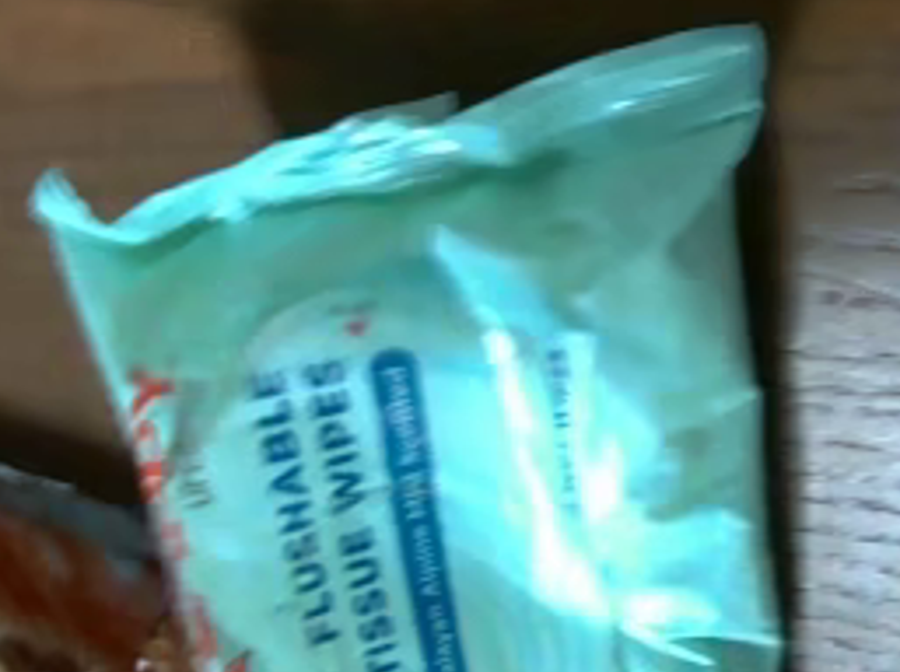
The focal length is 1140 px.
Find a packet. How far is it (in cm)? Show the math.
Location: (414, 323)
Opposite edges: (173, 567), (761, 532)
Span in pixels = sqrt((761 - 173)^2 + (567 - 532)^2) = 589 px
True span: about 6.5 cm
Depth = focal length * true span / span in pixels = 1140 * 6.5 / 589 = 12.6 cm
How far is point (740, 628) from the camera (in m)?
0.129
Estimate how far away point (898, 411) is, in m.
0.120
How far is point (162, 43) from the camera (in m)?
0.154
